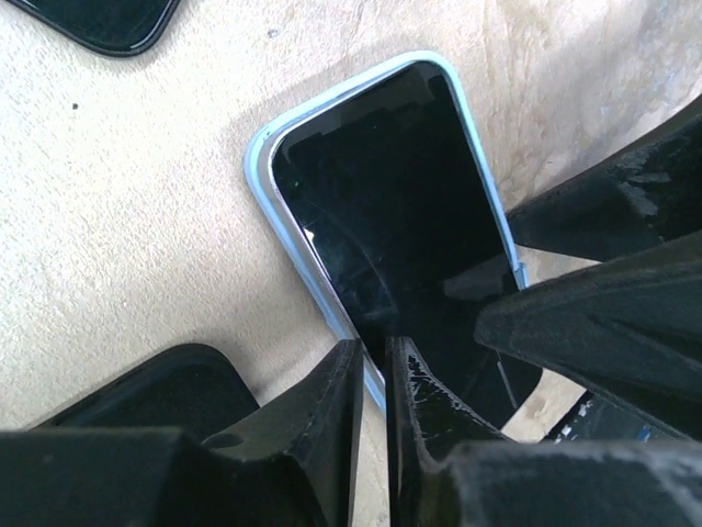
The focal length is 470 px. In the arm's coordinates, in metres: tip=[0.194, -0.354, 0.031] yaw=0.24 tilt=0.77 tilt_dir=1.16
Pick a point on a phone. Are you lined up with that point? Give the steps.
Phone: pixel (369, 175)
Where the gripper would land if lowered vertically: (346, 325)
Error right in the picture: about 0.005 m
Error up in the picture: about 0.052 m
Picture right, in the arm's axes = (cos(yaw), sin(yaw)) = (cos(0.24), sin(0.24)) = (0.971, 0.238)
Picture up, in the arm's axes = (-sin(yaw), cos(yaw)) = (-0.238, 0.971)
Move = error right * picture right + error up * picture up = 0.005 * (0.971, 0.238) + 0.052 * (-0.238, 0.971) = (-0.008, 0.052) m
New position = tip + move = (0.194, -0.354) + (-0.008, 0.052) = (0.186, -0.302) m
Length of the move = sqrt((-0.008)^2 + 0.052^2) = 0.053 m
Lined up (within 0.02 m)? 0.053 >= 0.02, so no
